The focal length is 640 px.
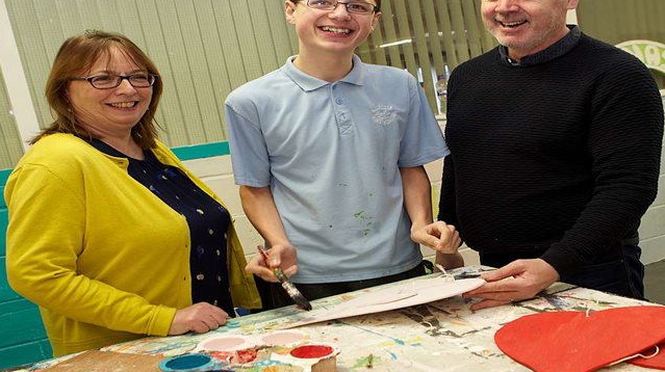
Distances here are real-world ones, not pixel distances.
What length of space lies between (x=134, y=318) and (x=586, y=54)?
1144 millimetres

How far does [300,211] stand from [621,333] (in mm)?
839

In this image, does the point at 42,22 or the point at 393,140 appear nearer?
the point at 393,140

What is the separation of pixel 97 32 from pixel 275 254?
69 cm

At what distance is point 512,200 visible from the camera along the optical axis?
58.8 inches

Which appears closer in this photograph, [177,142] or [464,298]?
[464,298]

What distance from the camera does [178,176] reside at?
1651 mm

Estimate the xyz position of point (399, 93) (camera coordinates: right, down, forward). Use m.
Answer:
(0.18, -0.25, 1.71)

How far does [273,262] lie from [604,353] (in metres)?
0.77

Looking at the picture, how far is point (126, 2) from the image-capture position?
9.23 feet

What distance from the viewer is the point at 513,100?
1.50 meters

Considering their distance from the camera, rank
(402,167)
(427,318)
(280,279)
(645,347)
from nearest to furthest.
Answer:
(645,347), (427,318), (280,279), (402,167)

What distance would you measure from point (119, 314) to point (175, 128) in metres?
1.68

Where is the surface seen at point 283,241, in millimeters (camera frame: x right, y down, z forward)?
(-121, 138, 1578)

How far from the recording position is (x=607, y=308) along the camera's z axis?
1136 millimetres

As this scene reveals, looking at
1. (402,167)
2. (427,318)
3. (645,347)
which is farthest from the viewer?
(402,167)

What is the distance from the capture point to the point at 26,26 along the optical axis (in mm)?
2648

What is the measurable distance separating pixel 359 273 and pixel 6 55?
1.87m

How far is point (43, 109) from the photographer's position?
2.70 metres

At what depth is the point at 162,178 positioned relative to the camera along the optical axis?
1.58 m

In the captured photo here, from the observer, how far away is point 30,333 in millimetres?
2554

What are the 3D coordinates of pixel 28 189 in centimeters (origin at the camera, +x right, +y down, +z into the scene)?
(-62, 1, 129)

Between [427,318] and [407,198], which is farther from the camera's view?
[407,198]
